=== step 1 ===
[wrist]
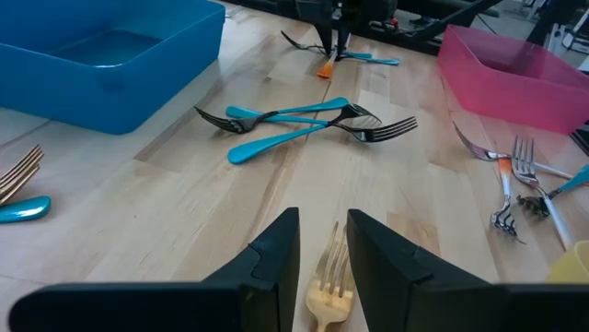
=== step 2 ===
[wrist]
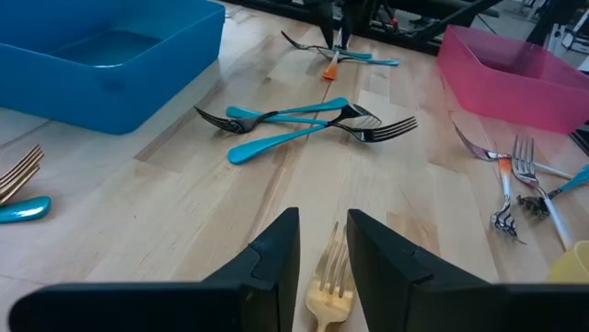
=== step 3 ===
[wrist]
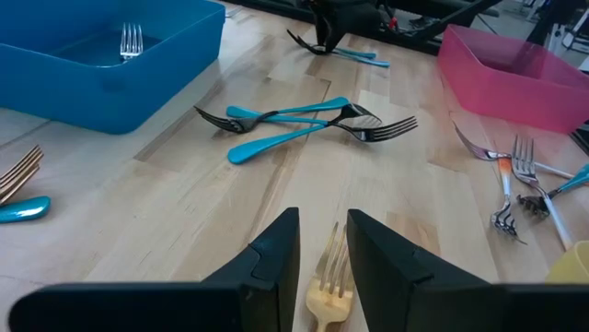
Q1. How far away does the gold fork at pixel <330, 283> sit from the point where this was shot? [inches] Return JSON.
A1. {"answer_in": 7.6}

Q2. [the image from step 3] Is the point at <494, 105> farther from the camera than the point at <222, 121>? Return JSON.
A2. {"answer": true}

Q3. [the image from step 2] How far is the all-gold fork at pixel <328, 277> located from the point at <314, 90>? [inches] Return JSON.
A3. {"answer_in": 10.9}

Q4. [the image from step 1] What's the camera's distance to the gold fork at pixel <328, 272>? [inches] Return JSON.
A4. {"answer_in": 8.0}

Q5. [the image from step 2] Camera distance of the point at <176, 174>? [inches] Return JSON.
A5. {"answer_in": 9.7}

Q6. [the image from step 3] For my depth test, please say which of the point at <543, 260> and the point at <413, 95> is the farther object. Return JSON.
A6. {"answer": "point at <413, 95>"}

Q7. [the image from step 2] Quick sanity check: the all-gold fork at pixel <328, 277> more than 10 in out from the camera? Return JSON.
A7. {"answer": false}

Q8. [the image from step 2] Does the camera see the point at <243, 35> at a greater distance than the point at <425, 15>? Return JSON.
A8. {"answer": false}

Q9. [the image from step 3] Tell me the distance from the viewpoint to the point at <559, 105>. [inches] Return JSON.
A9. {"answer_in": 16.5}

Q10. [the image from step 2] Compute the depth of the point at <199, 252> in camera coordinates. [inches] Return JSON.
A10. {"answer_in": 7.8}

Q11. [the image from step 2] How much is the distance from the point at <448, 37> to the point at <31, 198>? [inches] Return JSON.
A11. {"answer_in": 25.7}

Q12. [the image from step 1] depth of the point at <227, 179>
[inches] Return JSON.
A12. {"answer_in": 9.9}

